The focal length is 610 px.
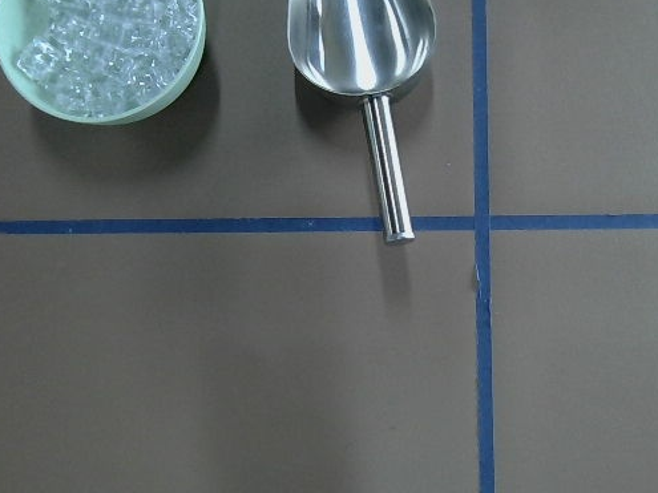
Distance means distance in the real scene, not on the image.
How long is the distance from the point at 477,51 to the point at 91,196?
0.29 m

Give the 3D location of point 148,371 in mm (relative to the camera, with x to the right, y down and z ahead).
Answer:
(-123, 86, 430)

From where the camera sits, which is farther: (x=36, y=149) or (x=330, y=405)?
(x=36, y=149)

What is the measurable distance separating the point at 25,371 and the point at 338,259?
0.23 metres

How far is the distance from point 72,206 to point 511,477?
1.163 ft

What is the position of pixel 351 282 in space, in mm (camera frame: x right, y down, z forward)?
(16, 25, 422)

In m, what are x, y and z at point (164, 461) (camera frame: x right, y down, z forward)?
(-0.111, 0.146, 0.423)

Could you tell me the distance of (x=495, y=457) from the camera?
1.318 ft

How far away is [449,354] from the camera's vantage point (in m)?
0.41

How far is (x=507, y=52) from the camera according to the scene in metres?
0.43

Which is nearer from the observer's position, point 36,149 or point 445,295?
point 445,295

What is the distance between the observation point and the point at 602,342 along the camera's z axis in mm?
402

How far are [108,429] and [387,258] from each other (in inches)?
8.79

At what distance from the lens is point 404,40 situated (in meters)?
0.41

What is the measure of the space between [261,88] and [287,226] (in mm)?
101

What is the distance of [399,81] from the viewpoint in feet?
1.30

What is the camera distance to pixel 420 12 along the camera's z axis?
0.40m

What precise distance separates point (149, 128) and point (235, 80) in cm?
7.0

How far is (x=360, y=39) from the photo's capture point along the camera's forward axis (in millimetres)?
411

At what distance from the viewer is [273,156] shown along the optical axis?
0.44 metres
